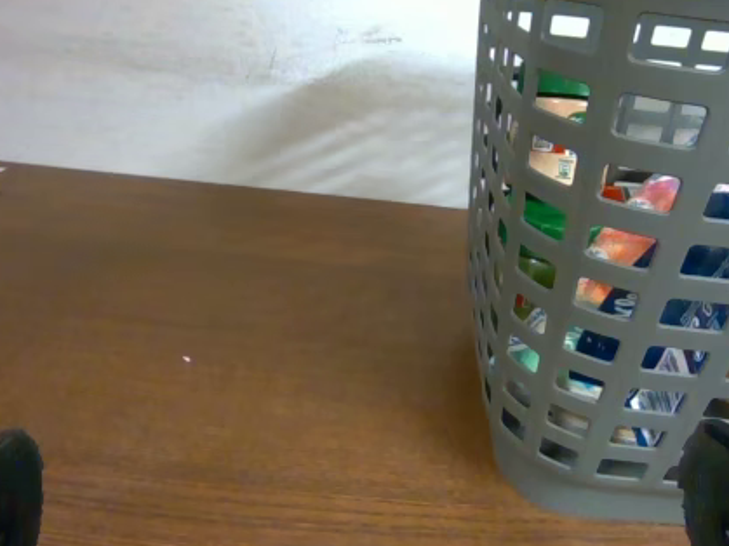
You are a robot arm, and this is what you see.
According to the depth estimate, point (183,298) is 17.4 inches from the camera.
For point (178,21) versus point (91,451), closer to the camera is point (91,451).
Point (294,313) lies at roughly 17.0 inches from the camera.
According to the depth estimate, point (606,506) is 11.2 inches from the camera.
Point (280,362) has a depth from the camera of 15.1 inches.
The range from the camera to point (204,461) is 12.2 inches.
